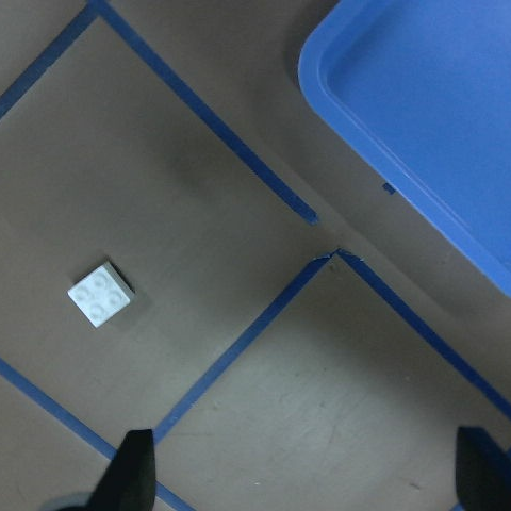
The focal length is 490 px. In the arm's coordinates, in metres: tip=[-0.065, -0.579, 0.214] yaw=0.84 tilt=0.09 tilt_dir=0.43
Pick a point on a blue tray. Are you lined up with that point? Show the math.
Blue tray: pixel (471, 100)
Where the gripper would land: (261, 292)
Offset right in the picture ≈ 0.158 m
Offset up in the picture ≈ 0.143 m
Picture right, in the arm's axes = (cos(yaw), sin(yaw)) = (cos(0.84), sin(0.84)) = (0.667, 0.745)
Picture up, in the arm's axes = (-sin(yaw), cos(yaw)) = (-0.745, 0.667)
Move = offset right * picture right + offset up * picture up = 0.158 * (0.667, 0.745) + 0.143 * (-0.745, 0.667) = (-0.001, 0.213) m
Goal = tip + move = (-0.065, -0.579) + (-0.001, 0.213) = (-0.066, -0.366) m
Length of the move = sqrt((-0.001)^2 + 0.213^2) = 0.213 m
Lined up (within 0.02 m)? 0.213 >= 0.02, so no
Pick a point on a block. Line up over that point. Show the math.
Block: pixel (101, 293)
Where the gripper would land: (261, 292)
Offset right in the picture ≈ -0.117 m
Offset up in the picture ≈ 0.004 m
Picture right, in the arm's axes = (cos(yaw), sin(yaw)) = (cos(0.84), sin(0.84)) = (0.667, 0.745)
Picture up, in the arm's axes = (-sin(yaw), cos(yaw)) = (-0.745, 0.667)
Move = offset right * picture right + offset up * picture up = -0.117 * (0.667, 0.745) + 0.004 * (-0.745, 0.667) = (-0.081, -0.084) m
Goal = tip + move = (-0.065, -0.579) + (-0.081, -0.084) = (-0.146, -0.663) m
Length of the move = sqrt((-0.081)^2 + (-0.084)^2) = 0.117 m
Lined up before the move (within 0.02 m)? 0.117 >= 0.02, so no
